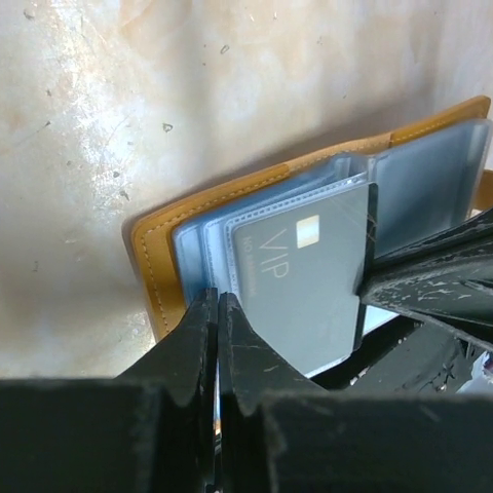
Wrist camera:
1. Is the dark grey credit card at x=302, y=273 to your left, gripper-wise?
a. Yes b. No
b
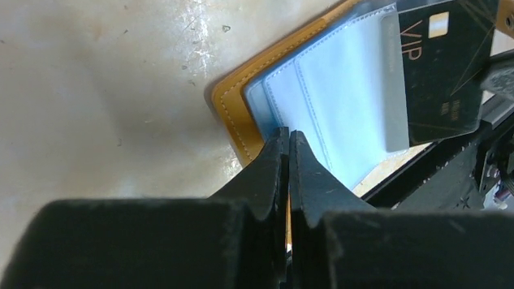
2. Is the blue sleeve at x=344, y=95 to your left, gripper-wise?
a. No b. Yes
a
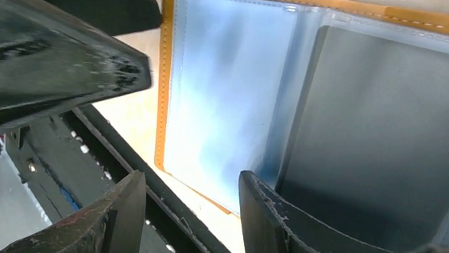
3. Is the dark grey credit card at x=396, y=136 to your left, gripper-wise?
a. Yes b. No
b
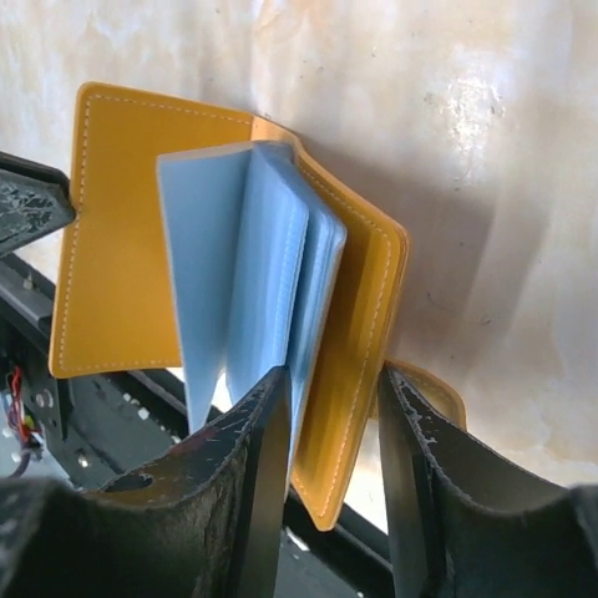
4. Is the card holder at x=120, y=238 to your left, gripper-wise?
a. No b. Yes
b
